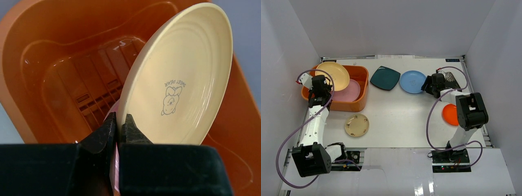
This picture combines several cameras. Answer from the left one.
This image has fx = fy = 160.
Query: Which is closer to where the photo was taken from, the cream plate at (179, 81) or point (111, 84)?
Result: cream plate at (179, 81)
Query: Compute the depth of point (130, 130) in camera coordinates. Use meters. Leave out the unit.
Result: 0.101
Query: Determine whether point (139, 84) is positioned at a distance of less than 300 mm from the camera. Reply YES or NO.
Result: YES
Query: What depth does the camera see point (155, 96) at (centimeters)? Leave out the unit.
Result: 17.3
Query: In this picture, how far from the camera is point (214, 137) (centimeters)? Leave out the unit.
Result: 31.2
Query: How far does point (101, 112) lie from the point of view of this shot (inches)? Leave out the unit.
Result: 11.6
